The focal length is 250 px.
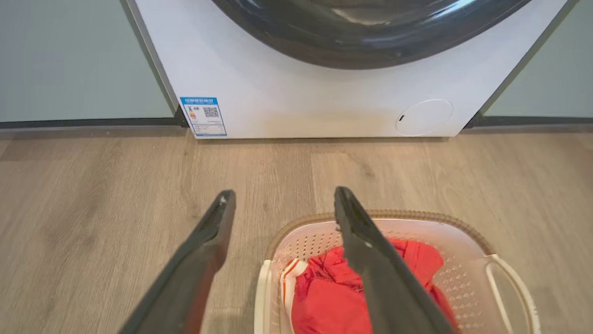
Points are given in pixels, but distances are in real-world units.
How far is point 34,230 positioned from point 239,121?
0.46 meters

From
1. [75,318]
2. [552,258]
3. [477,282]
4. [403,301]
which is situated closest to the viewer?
[403,301]

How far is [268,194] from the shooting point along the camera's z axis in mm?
520

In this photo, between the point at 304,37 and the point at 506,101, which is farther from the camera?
the point at 506,101

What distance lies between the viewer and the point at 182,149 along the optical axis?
1.898ft

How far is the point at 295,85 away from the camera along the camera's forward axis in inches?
17.24

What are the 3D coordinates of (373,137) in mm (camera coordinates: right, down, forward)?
(186, -72, 609)

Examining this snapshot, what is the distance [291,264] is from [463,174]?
0.45 m

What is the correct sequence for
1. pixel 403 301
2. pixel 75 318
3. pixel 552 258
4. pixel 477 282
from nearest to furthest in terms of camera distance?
pixel 403 301 < pixel 477 282 < pixel 75 318 < pixel 552 258

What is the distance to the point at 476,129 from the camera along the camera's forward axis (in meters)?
0.65

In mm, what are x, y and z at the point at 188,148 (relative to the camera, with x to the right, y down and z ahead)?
(-251, -44, 580)

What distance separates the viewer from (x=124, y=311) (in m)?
0.40

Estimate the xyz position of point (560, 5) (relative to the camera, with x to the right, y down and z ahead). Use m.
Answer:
(0.383, -0.234, 0.339)

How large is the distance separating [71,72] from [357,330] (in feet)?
1.98

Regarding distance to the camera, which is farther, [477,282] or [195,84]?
[195,84]

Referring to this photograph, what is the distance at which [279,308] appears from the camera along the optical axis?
0.33 metres

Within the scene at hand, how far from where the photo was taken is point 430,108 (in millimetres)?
503

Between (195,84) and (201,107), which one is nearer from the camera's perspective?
(195,84)

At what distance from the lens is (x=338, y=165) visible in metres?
0.56

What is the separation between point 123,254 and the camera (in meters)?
0.45

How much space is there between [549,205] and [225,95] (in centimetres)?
72.3

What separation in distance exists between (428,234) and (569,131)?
2.282 ft

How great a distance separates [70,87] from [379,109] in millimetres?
577
